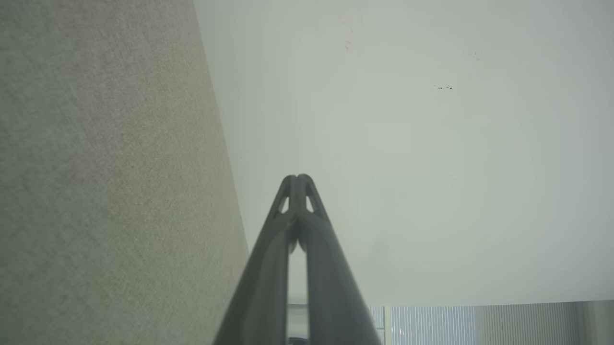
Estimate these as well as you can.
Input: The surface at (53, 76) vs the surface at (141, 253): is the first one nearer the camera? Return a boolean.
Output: True
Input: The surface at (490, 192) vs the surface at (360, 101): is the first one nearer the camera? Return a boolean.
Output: False
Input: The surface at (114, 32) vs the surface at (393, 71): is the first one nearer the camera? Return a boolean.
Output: True
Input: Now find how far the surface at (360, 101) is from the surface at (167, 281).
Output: 54.1 cm
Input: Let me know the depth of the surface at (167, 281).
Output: 22.4 cm
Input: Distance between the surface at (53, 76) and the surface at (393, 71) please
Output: 58.3 cm
